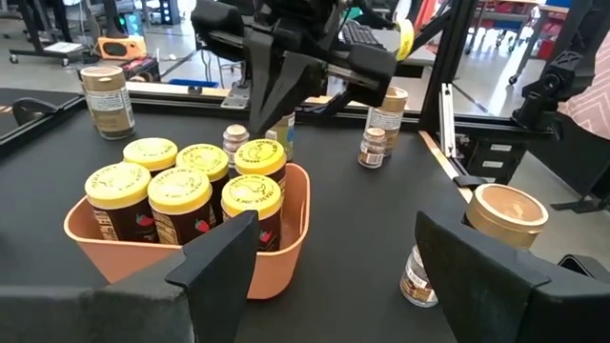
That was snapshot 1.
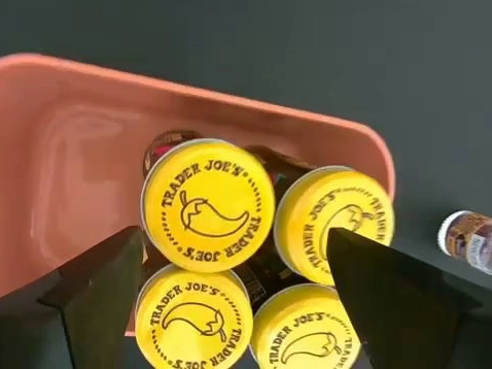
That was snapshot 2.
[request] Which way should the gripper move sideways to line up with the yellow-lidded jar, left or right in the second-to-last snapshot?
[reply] left
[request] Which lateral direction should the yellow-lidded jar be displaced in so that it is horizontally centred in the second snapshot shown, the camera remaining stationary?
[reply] left
